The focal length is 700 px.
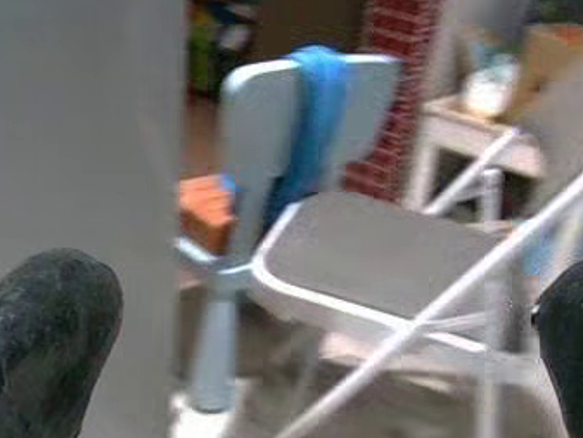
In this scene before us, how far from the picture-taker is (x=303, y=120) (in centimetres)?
109.6

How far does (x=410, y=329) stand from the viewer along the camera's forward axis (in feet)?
2.799

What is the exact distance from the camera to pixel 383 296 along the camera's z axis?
3.003 ft

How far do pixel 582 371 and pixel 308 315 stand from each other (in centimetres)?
82.7

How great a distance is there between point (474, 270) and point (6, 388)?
79.4 centimetres

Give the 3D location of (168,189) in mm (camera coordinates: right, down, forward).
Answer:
(-108, -25, 604)

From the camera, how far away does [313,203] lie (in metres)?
1.151

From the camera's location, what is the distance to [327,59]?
108.1cm

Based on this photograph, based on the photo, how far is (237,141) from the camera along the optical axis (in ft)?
3.372

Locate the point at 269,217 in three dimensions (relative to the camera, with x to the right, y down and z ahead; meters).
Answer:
(-0.039, -0.002, 1.161)

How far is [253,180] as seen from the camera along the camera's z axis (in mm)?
1095

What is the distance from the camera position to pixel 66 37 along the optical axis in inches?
17.97

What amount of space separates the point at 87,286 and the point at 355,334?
0.829m

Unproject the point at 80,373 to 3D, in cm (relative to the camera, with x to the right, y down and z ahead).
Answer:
(-2.6, 1.9, 8.5)

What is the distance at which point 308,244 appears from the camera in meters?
1.015
